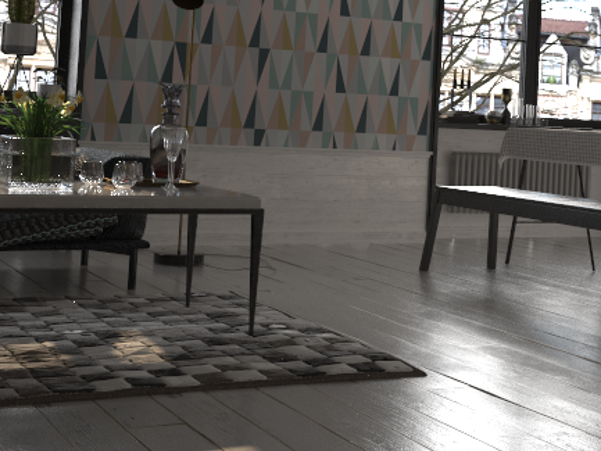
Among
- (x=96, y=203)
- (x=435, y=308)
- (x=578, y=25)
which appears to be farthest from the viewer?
(x=578, y=25)

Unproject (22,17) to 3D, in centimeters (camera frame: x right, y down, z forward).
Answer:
(-152, -115, 692)

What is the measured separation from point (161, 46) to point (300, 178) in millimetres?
1188

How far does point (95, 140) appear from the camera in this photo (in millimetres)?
7180

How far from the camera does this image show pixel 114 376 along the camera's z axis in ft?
12.3

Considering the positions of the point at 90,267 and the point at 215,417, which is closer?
the point at 215,417

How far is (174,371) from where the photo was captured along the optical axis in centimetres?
385

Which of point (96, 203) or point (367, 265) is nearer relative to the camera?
point (96, 203)

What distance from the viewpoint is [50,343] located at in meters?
4.24

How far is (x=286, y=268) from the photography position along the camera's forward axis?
21.5ft

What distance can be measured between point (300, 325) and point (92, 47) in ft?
9.95

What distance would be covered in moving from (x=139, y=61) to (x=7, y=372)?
3.71m

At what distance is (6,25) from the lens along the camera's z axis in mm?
6899

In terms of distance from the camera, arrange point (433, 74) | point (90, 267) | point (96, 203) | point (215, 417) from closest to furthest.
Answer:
point (215, 417) < point (96, 203) < point (90, 267) < point (433, 74)

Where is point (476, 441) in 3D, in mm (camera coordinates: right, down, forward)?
(450, 547, 3190)

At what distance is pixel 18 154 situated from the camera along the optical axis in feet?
14.3

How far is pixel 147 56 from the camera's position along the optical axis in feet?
23.8

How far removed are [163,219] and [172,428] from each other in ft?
13.7

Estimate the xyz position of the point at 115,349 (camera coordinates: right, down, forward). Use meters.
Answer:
(-0.59, 0.39, 4.19)

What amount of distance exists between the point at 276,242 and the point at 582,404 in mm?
4160

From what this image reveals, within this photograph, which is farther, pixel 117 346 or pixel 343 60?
pixel 343 60

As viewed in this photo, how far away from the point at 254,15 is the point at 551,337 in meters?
3.47

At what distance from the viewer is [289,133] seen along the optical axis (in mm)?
7643
